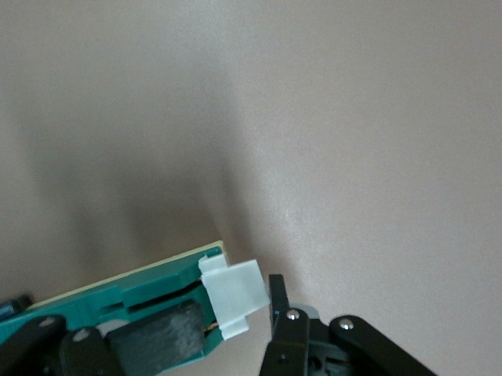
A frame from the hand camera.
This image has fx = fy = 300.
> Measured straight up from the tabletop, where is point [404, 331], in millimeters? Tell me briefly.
Its height is 0 millimetres.
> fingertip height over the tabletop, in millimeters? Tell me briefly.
The drop is 20 millimetres.
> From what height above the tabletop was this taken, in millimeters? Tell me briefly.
The camera is at 186 millimetres.
